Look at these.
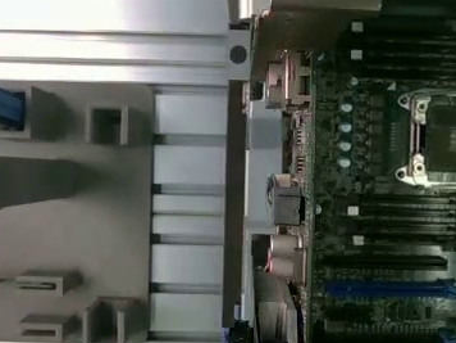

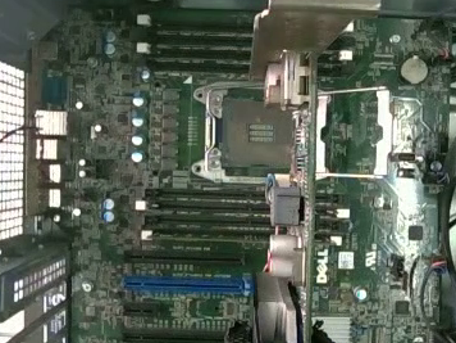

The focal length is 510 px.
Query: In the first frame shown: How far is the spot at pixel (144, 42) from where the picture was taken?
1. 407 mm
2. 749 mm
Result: 1
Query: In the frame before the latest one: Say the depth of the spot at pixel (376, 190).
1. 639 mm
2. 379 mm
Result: 2
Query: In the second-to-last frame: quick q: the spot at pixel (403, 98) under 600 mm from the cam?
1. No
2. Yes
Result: 2
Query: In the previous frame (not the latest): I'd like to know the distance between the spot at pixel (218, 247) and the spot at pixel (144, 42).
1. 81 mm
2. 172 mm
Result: 2
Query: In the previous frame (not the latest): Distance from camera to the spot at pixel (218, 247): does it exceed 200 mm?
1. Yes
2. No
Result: 1
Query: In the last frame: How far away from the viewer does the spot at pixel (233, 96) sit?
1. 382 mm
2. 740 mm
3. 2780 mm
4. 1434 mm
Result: 1
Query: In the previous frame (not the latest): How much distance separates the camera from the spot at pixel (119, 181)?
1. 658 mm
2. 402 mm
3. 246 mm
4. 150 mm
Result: 2
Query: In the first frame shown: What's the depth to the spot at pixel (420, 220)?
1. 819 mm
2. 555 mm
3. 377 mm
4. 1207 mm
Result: 3
